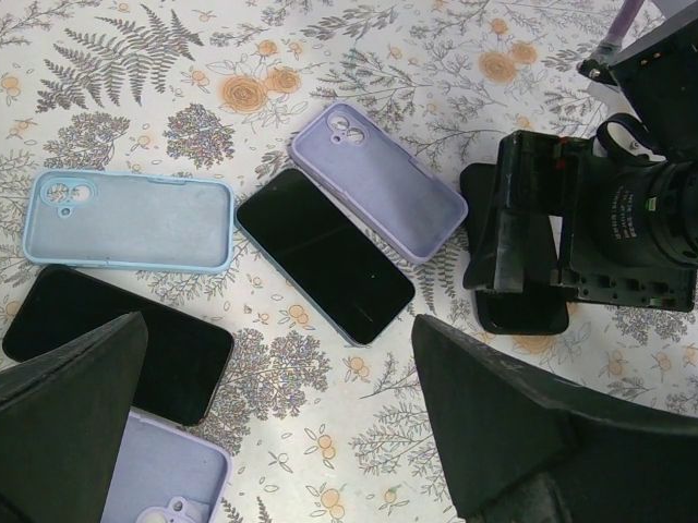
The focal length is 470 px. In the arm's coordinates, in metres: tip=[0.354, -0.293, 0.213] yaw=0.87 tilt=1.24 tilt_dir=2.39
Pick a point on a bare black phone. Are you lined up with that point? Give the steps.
Bare black phone: pixel (529, 313)
Going straight down, the gripper lands at: (231, 391)
Gap right in the picture ~ 0.235 m
Gap up in the picture ~ 0.064 m
Picture right, in the arm's axes = (cos(yaw), sin(yaw)) = (cos(0.87), sin(0.87)) = (0.645, 0.764)
Picture up, in the arm's axes = (-sin(yaw), cos(yaw)) = (-0.764, 0.645)
Move = gap right * picture right + gap up * picture up = 0.235 * (0.645, 0.764) + 0.064 * (-0.764, 0.645) = (0.103, 0.221) m
New position = tip + move = (0.354, -0.293) + (0.103, 0.221) = (0.457, -0.072) m
Distance to move = sqrt(0.103**2 + 0.221**2) = 0.244 m
Lined up (within 0.02 m)? 0.244 >= 0.02, so no
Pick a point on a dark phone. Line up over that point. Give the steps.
Dark phone: pixel (304, 233)
Going straight down, the gripper lands at: (231, 391)
Gap right in the picture ~ 0.052 m
Gap up in the picture ~ 0.121 m
Picture right, in the arm's axes = (cos(yaw), sin(yaw)) = (cos(0.87), sin(0.87)) = (0.645, 0.764)
Picture up, in the arm's axes = (-sin(yaw), cos(yaw)) = (-0.764, 0.645)
Move = gap right * picture right + gap up * picture up = 0.052 * (0.645, 0.764) + 0.121 * (-0.764, 0.645) = (-0.059, 0.118) m
New position = tip + move = (0.354, -0.293) + (-0.059, 0.118) = (0.295, -0.175) m
Distance to move = sqrt((-0.059)**2 + 0.118**2) = 0.132 m
Lined up before the move (within 0.02 m)? 0.132 >= 0.02, so no
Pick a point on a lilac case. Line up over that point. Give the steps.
Lilac case: pixel (346, 153)
Going straight down, the gripper lands at: (231, 391)
Gap right in the picture ~ 0.091 m
Gap up in the picture ~ 0.201 m
Picture right, in the arm's axes = (cos(yaw), sin(yaw)) = (cos(0.87), sin(0.87)) = (0.645, 0.764)
Picture up, in the arm's axes = (-sin(yaw), cos(yaw)) = (-0.764, 0.645)
Move = gap right * picture right + gap up * picture up = 0.091 * (0.645, 0.764) + 0.201 * (-0.764, 0.645) = (-0.095, 0.199) m
New position = tip + move = (0.354, -0.293) + (-0.095, 0.199) = (0.259, -0.094) m
Distance to move = sqrt((-0.095)**2 + 0.199**2) = 0.221 m
Lined up before the move (within 0.02 m)? 0.221 >= 0.02, so no
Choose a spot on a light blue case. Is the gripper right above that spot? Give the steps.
Light blue case: pixel (124, 220)
Going straight down, the gripper lands at: (231, 391)
Gap right in the picture ~ -0.087 m
Gap up in the picture ~ 0.124 m
Picture right, in the arm's axes = (cos(yaw), sin(yaw)) = (cos(0.87), sin(0.87)) = (0.645, 0.764)
Picture up, in the arm's axes = (-sin(yaw), cos(yaw)) = (-0.764, 0.645)
Move = gap right * picture right + gap up * picture up = -0.087 * (0.645, 0.764) + 0.124 * (-0.764, 0.645) = (-0.151, 0.014) m
New position = tip + move = (0.354, -0.293) + (-0.151, 0.014) = (0.203, -0.279) m
Distance to move = sqrt((-0.151)**2 + 0.014**2) = 0.152 m
Lined up (within 0.02 m)? 0.152 >= 0.02, so no
